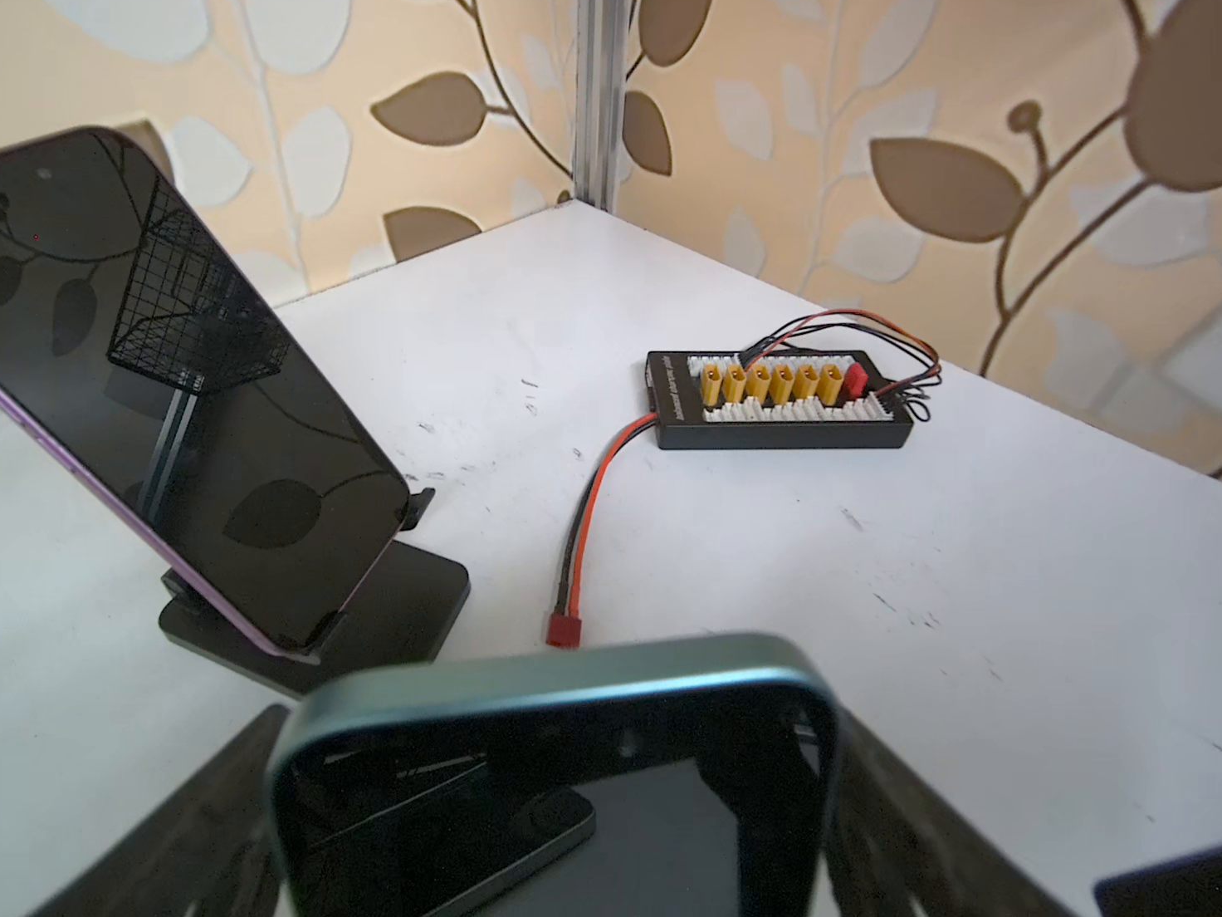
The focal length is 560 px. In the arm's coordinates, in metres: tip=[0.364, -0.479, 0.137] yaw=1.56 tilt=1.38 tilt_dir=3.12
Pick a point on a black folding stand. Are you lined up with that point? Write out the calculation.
Black folding stand: pixel (397, 619)
Spot straight below the gripper: below the picture
Error right in the picture ≈ -0.063 m
Error up in the picture ≈ 0.093 m
Picture right, in the arm's axes = (cos(yaw), sin(yaw)) = (cos(1.56), sin(1.56)) = (0.011, 1.000)
Picture up, in the arm's axes = (-sin(yaw), cos(yaw)) = (-1.000, 0.011)
Move = error right × picture right + error up × picture up = -0.063 × (0.011, 1.000) + 0.093 × (-1.000, 0.011) = (-0.094, -0.062) m
New position = tip + move = (0.364, -0.479) + (-0.094, -0.062) = (0.270, -0.541) m
Distance to move = √((-0.094)² + (-0.062)²) = 0.113 m
Lined up (within 0.02 m)? 0.113 ≥ 0.02, so no
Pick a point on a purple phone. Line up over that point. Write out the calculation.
Purple phone: pixel (42, 252)
Spot straight below the gripper: below the picture
Error right in the picture ≈ -0.132 m
Error up in the picture ≈ 0.096 m
Picture right, in the arm's axes = (cos(yaw), sin(yaw)) = (cos(1.56), sin(1.56)) = (0.011, 1.000)
Picture up, in the arm's axes = (-sin(yaw), cos(yaw)) = (-1.000, 0.011)
Move = error right × picture right + error up × picture up = -0.132 × (0.011, 1.000) + 0.096 × (-1.000, 0.011) = (-0.097, -0.131) m
New position = tip + move = (0.364, -0.479) + (-0.097, -0.131) = (0.267, -0.610) m
Distance to move = √((-0.097)² + (-0.131)²) = 0.163 m
Already lined up (within 0.02 m)? 0.163 ≥ 0.02, so no
